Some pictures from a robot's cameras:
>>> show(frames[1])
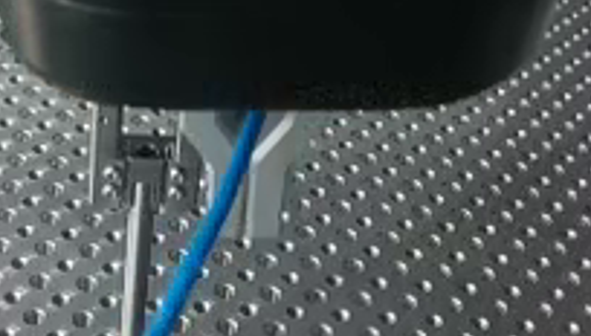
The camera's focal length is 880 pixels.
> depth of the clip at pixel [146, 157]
It's roughly 9.8 inches from the lens.
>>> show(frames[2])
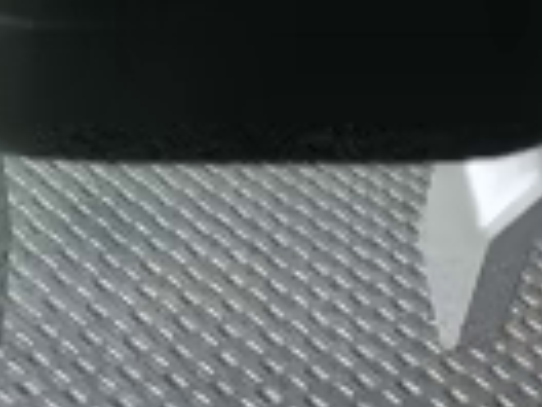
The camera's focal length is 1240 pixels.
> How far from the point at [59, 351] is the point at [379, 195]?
It comes to 8.7 inches.
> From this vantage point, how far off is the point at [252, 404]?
Approximately 20.5 inches.
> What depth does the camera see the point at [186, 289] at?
Maybe 22.9 inches.
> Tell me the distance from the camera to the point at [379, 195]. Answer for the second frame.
Roughly 26.8 inches from the viewpoint.
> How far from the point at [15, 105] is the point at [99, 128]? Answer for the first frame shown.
Around 9.3 inches.
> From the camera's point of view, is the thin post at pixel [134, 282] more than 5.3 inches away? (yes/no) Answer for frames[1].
yes
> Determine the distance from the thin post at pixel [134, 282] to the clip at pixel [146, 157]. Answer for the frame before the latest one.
My estimate is 2.1 inches.
